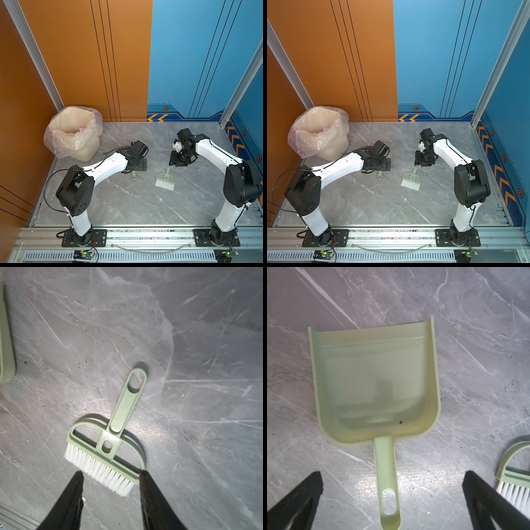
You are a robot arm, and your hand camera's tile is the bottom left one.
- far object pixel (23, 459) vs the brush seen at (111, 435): Pixel (23, 459).
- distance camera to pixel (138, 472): 0.196 m.
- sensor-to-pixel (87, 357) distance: 0.157 m.
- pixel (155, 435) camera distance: 0.172 m.
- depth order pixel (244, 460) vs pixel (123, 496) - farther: Pixel (123, 496).
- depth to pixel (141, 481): 0.095 m.
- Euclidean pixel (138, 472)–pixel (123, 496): 0.053 m.
